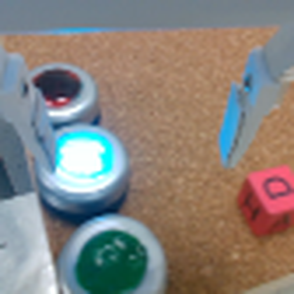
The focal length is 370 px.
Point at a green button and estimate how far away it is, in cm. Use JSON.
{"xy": [113, 260], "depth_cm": 21.1}
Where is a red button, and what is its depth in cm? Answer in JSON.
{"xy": [64, 92], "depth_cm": 29.8}
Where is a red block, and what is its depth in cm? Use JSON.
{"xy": [271, 197], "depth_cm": 26.2}
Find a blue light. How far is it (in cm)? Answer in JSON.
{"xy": [85, 166], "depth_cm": 25.5}
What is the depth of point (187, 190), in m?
0.299
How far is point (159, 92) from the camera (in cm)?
36.5
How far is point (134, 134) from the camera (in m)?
0.330
